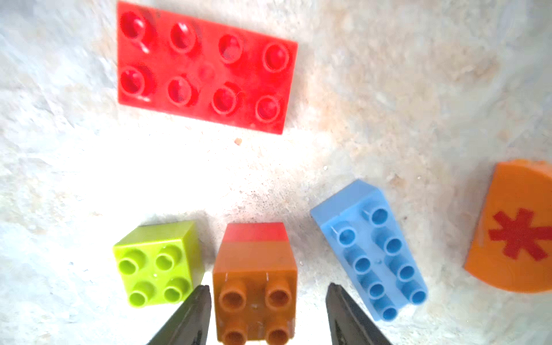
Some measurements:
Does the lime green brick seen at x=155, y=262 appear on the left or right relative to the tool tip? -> left
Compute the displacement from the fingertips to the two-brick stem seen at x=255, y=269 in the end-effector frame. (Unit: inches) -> left by 0.2; up by 1.2; back by 0.5
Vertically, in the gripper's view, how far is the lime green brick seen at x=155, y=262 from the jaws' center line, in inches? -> up by 0.7
